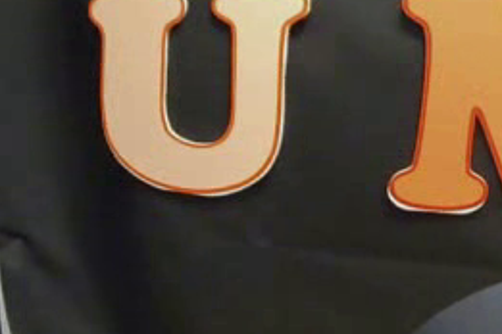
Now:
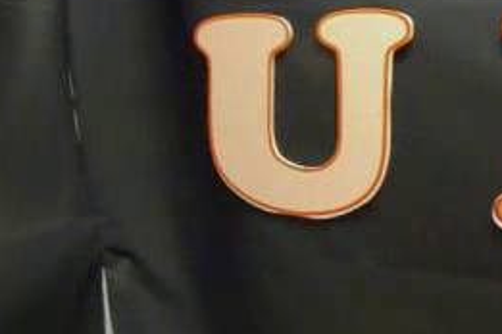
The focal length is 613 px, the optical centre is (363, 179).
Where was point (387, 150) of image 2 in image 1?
[281, 126]
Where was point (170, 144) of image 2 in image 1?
[62, 120]
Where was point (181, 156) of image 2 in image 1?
[73, 132]
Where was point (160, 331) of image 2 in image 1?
[55, 313]
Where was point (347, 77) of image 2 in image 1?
[242, 52]
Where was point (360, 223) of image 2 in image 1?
[253, 201]
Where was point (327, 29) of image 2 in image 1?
[224, 3]
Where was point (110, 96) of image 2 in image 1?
[3, 72]
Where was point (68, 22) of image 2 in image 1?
out of view
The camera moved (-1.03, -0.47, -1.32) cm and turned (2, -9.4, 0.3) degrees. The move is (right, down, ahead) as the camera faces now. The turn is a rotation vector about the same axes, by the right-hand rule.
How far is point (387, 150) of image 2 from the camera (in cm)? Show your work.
Same point in image 1: (281, 126)
Lens distortion: too large to triangulate
Estimated depth: about 81.2 cm
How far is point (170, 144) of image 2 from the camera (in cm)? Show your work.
Same point in image 1: (62, 120)
Lens distortion: too large to triangulate
Estimated depth: about 97.9 cm
